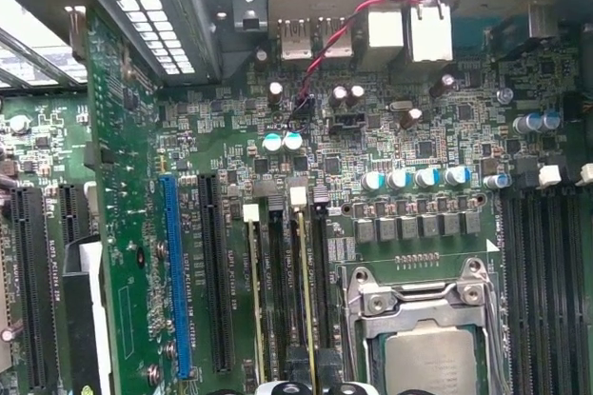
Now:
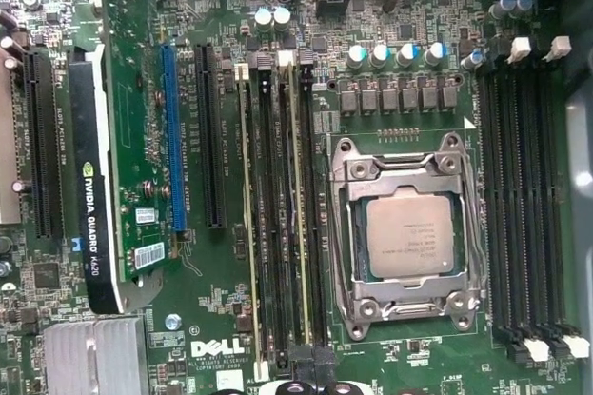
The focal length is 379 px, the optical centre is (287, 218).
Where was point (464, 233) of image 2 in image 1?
[487, 367]
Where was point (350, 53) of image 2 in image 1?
[367, 179]
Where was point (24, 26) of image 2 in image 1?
[11, 152]
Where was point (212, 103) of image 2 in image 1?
[218, 237]
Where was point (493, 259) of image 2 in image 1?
[518, 391]
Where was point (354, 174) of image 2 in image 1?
[371, 309]
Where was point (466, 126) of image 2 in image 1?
[489, 248]
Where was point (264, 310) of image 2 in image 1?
out of view
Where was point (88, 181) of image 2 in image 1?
out of view
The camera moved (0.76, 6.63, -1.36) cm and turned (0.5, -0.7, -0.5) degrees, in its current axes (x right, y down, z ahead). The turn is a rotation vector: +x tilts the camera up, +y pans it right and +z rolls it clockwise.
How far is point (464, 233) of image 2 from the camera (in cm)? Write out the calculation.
Match in image 1: (487, 367)
Lens distortion: small
Corrected for the turn = (487, 367) rotated by (-0.5, 0.7, 0.5) degrees = (492, 374)
Disparity in y = 374 − 233 = 141 px
Pixels from centre = 374 − 218 = 156 px
Depth = (focal length × move down − pixels from centre × move ahead) / disparity = (379 × 6.63 − 156 × (-1.36)) / 141 = (2512.77 − (-212.16)) / 141 = 2724.93 / 141 = 19.3 cm
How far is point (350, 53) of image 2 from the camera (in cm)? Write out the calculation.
Match in image 1: (367, 179)
Lens distortion: small
Corrected for the turn = (367, 179) rotated by (-0.5, 0.7, 0.5) degrees = (372, 183)
Disparity in y = 183 − 53 = 130 px
Pixels from centre = 183 − 218 = -35 px
Depth = (focal length × move down − pixels from centre × move ahead) / disparity = (379 × 6.63 − (-35) × (-1.36)) / 130 = (2512.77 − 47.6) / 130 = 2465.17 / 130 = 19.0 cm
